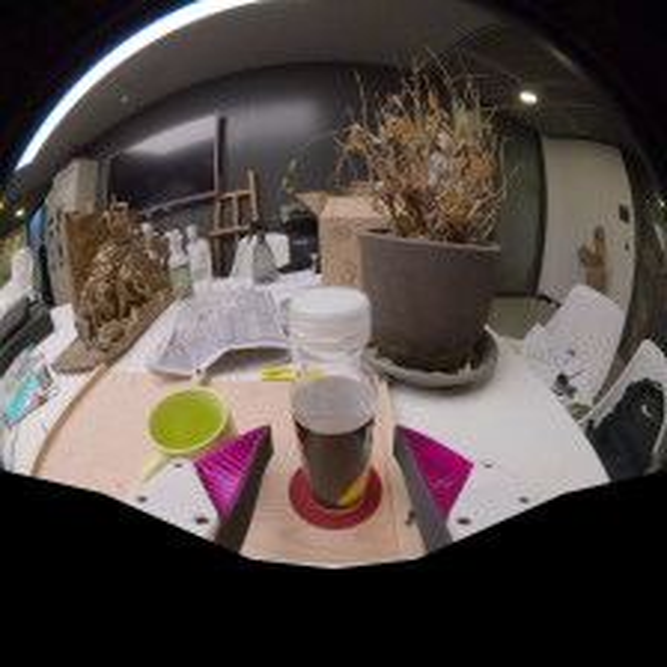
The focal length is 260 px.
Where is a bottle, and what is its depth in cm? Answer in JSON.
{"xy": [334, 400], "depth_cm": 12.5}
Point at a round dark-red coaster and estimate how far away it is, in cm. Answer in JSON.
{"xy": [299, 495], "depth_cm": 21.2}
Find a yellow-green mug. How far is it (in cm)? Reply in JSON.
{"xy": [192, 421], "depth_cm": 21.7}
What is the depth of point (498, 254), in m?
0.300
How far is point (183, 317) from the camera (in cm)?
56.7
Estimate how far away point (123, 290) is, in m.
0.501
